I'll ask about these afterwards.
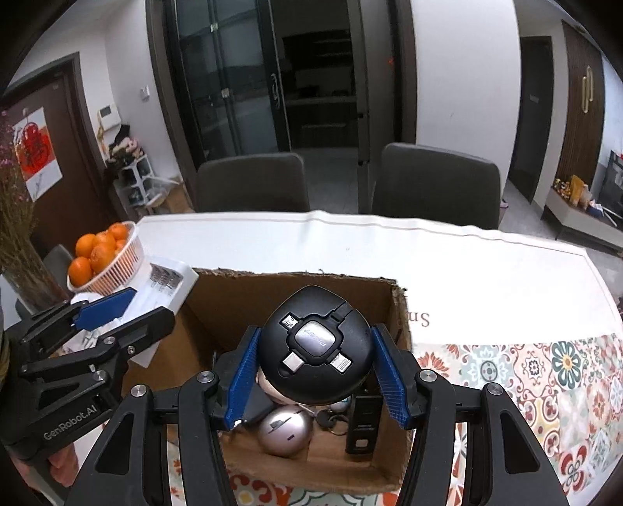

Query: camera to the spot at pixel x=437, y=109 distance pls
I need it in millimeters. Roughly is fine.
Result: 877 mm
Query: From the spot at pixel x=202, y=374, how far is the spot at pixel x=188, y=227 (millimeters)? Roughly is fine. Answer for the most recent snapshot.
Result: 593 mm
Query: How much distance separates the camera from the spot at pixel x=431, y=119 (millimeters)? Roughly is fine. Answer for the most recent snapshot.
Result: 926 mm
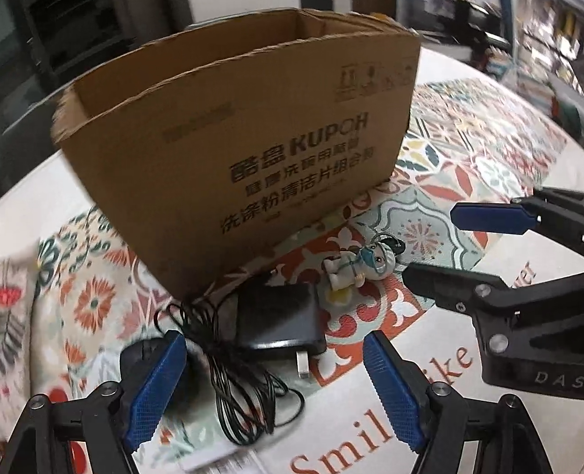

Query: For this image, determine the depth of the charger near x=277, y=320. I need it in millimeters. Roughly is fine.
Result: 154 mm
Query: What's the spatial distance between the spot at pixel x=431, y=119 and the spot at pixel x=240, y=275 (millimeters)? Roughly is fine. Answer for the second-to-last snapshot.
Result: 1224 mm
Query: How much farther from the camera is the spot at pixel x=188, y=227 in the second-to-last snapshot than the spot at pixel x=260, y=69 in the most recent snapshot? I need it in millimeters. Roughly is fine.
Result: 464 mm
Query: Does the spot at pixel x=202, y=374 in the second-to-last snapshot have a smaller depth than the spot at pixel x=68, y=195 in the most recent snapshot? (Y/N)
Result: Y
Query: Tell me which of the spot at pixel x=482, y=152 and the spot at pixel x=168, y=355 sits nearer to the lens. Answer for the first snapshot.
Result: The spot at pixel x=168, y=355
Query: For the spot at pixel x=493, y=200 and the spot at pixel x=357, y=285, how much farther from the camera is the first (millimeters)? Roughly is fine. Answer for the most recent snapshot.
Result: 65 mm
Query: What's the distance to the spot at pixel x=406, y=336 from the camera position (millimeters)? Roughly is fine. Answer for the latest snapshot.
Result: 170 mm
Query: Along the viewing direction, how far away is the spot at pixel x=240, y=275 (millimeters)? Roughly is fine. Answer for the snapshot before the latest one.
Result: 199 mm
